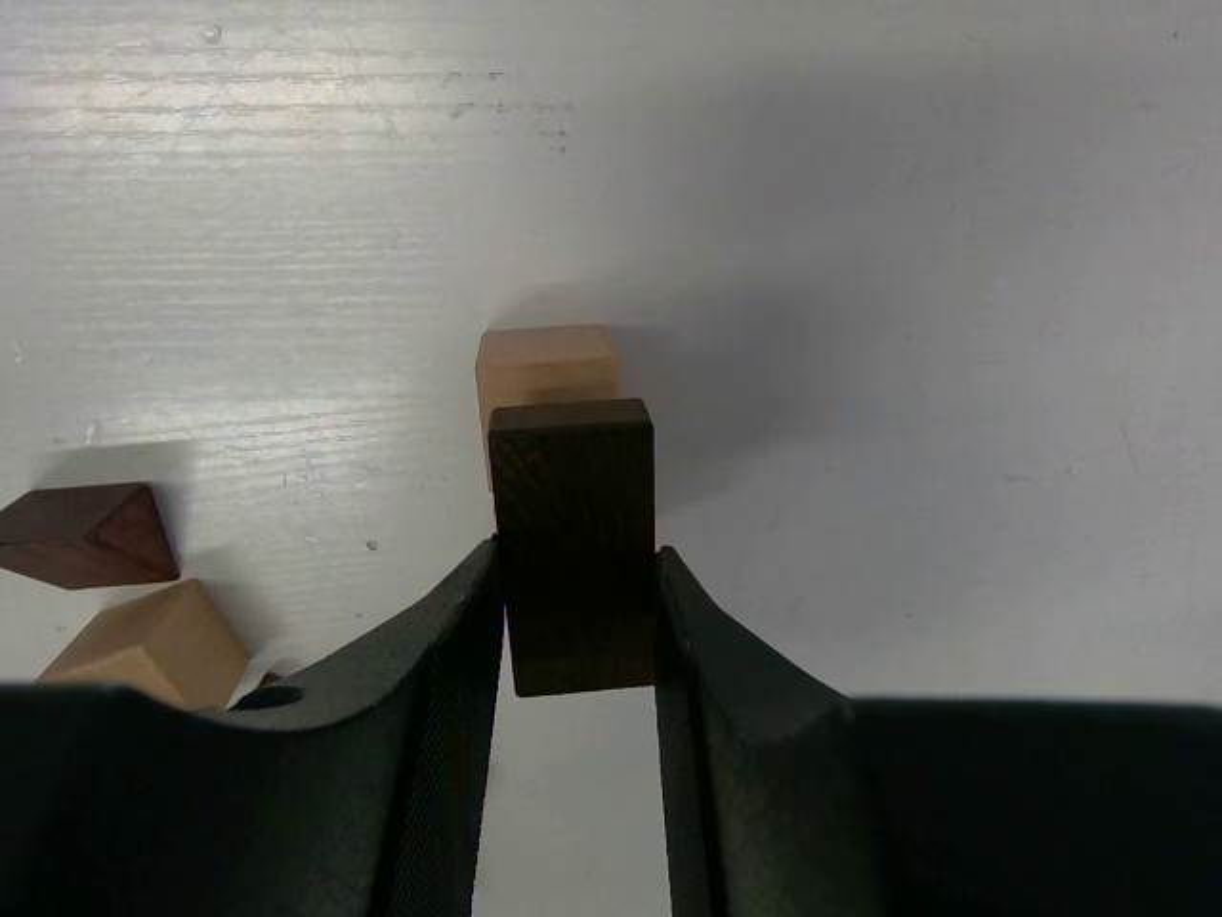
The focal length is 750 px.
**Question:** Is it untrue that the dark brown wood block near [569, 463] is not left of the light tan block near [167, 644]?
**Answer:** no

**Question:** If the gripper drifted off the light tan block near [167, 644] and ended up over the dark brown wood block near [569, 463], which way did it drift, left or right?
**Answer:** right

